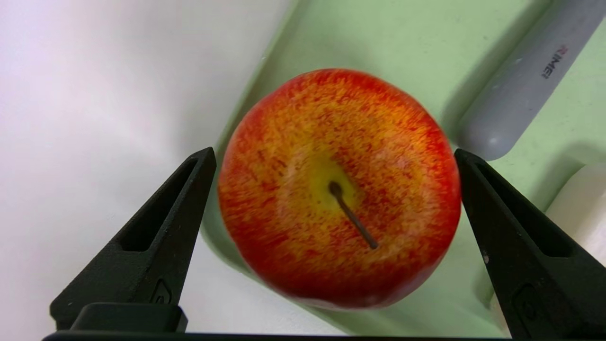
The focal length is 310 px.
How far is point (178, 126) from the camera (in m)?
0.157
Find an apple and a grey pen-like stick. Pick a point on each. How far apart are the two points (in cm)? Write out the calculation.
Apple: at (338, 189), depth ≈ 8.8 cm
Grey pen-like stick: at (525, 80), depth ≈ 12.1 cm
Gap in the image plane ≈ 8.8 cm
Depth gap = 12.1 − 8.8 = 3.3 cm
Distance = √(gap in the image plane² + depth gap²) = √(8.8² + 3.3²) = 9.4 cm
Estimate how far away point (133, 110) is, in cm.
15.8
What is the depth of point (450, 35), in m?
0.140
